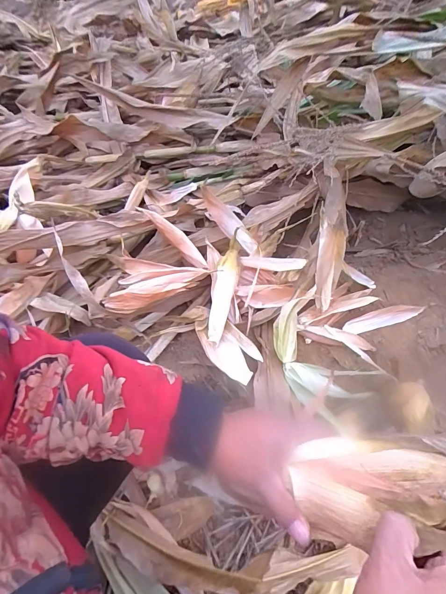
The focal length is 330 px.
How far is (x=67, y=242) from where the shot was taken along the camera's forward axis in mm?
768

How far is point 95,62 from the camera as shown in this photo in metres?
1.06

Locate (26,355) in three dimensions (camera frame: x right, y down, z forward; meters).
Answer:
(-0.165, 0.049, 0.280)

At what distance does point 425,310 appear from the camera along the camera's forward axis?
0.78 meters

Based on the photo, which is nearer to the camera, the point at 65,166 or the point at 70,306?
the point at 70,306

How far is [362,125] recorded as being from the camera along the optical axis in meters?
0.65

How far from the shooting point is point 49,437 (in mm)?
278

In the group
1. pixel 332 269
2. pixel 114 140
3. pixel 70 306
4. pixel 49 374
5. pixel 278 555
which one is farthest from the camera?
pixel 114 140

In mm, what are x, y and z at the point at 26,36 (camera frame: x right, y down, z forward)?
(-822, -1090, 1388)

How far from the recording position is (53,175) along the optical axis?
106.2 centimetres

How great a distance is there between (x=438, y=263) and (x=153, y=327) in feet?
2.58

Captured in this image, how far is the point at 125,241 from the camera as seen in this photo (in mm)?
930

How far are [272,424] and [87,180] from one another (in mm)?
957

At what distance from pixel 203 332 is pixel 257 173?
0.56 m

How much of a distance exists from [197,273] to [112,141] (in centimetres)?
63.6

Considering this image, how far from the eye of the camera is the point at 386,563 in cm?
21.1

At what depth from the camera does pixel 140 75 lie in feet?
3.81

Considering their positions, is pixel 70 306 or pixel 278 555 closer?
pixel 278 555

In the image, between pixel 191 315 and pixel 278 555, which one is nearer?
pixel 278 555

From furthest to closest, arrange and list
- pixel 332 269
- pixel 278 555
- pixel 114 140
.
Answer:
pixel 114 140 > pixel 332 269 > pixel 278 555

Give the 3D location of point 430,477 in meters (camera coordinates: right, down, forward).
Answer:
(0.156, 0.135, 0.249)

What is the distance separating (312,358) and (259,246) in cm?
28.3

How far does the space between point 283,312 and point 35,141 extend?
1.06 metres
